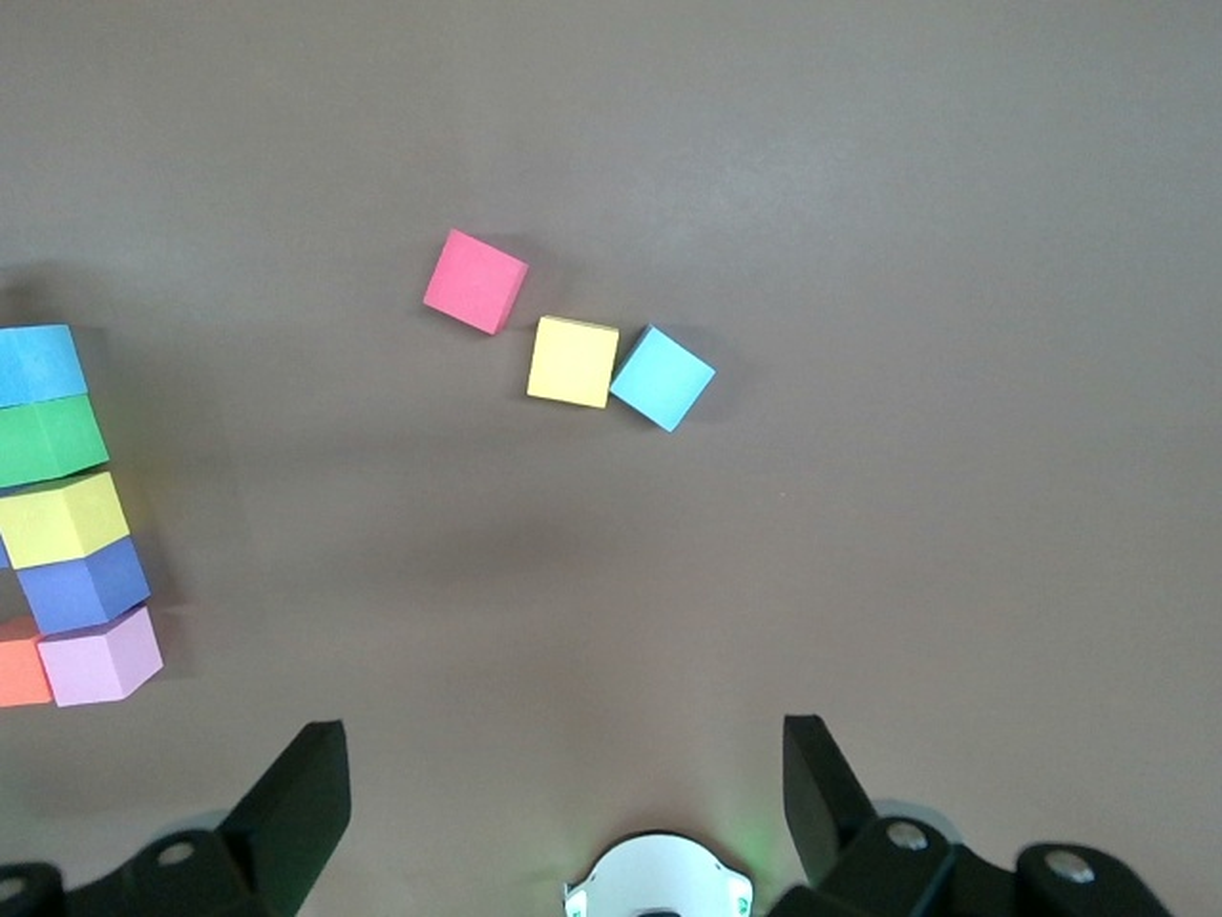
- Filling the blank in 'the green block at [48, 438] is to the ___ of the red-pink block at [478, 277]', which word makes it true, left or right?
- Left.
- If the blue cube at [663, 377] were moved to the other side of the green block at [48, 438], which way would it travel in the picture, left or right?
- Left.
